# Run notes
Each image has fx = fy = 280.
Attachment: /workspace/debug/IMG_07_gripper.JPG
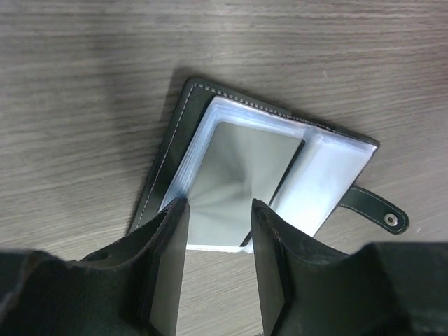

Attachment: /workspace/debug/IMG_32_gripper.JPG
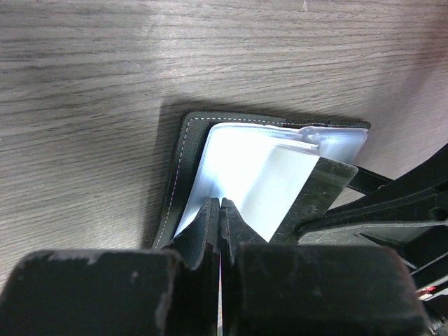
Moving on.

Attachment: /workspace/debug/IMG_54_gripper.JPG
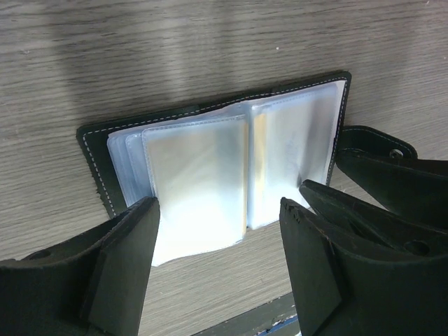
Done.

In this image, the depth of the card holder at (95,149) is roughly 5.1 inches.
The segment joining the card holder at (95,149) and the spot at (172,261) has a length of 4.1 inches.
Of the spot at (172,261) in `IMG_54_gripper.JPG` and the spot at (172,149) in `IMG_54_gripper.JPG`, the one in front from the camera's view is the spot at (172,149) in `IMG_54_gripper.JPG`.
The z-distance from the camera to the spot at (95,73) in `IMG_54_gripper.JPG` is 4.6 inches.
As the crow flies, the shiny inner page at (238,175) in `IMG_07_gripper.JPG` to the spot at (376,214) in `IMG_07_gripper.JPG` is 5.1 inches.
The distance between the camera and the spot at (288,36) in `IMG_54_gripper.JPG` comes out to 5.6 inches.
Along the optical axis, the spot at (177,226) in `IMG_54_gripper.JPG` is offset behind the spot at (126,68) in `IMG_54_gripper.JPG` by 1.9 inches.
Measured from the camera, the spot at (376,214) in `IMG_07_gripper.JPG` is 8.4 inches away.
